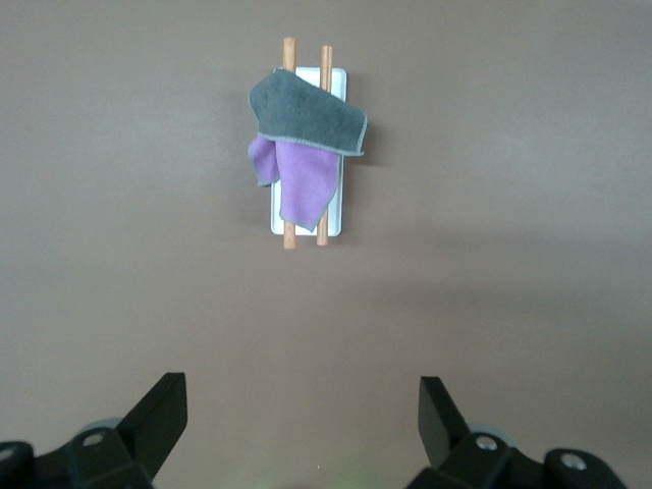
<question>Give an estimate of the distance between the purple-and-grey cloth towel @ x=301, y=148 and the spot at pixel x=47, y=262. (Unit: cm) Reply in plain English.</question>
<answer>That's roughly 46.4 cm.</answer>
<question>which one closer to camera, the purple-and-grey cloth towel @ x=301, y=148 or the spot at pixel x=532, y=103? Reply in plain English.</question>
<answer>The purple-and-grey cloth towel @ x=301, y=148, it seems.</answer>
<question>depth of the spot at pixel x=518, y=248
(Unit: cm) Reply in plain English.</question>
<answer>60.6 cm.</answer>
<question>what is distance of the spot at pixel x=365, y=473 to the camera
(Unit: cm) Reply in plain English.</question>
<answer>The spot at pixel x=365, y=473 sits about 67.1 cm away.</answer>
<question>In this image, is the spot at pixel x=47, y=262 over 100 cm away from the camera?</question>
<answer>Nope</answer>
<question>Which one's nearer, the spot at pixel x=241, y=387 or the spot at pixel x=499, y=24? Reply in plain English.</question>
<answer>It's the spot at pixel x=499, y=24.</answer>
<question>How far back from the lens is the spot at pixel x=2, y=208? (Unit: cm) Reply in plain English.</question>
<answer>It's 60.7 cm away.</answer>
